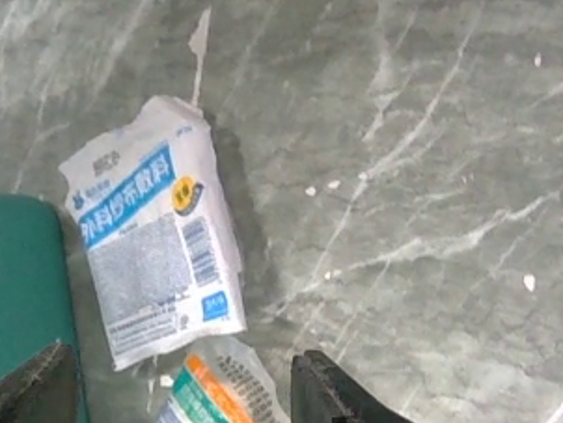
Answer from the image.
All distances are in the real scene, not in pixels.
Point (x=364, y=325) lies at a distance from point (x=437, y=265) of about 1.5 inches.
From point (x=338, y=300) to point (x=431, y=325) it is 1.6 inches.
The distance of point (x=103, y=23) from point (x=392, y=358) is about 8.7 inches.
